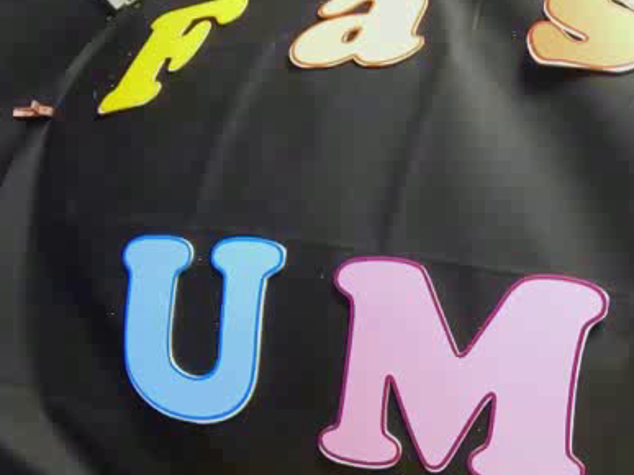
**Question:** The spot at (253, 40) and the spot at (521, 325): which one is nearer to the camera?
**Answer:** the spot at (521, 325)

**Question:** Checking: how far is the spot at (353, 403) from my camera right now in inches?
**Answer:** 27.0 in

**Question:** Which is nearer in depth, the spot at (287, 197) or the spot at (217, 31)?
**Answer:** the spot at (287, 197)

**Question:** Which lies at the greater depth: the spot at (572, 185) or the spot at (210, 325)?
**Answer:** the spot at (210, 325)

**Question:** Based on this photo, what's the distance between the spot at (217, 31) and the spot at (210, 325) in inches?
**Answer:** 26.1 in

